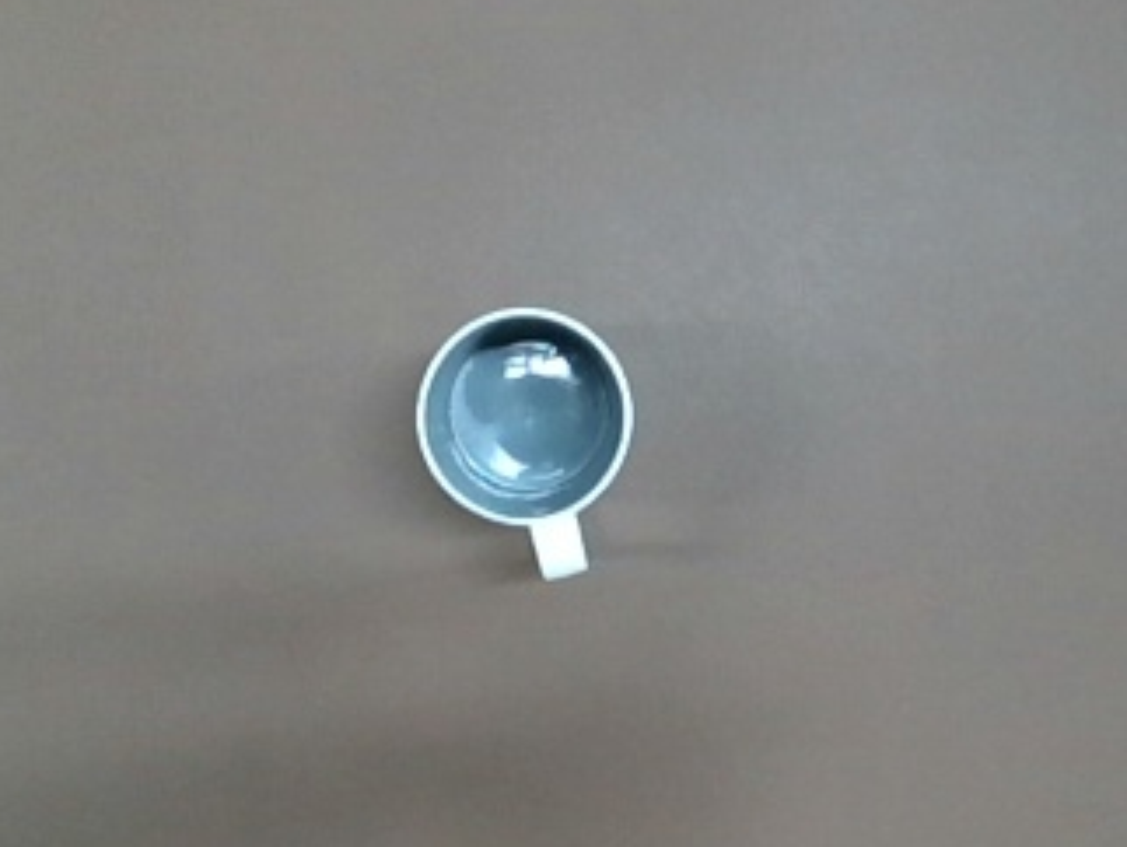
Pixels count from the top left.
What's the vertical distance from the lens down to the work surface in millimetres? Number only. 610
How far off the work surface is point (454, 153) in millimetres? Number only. 0
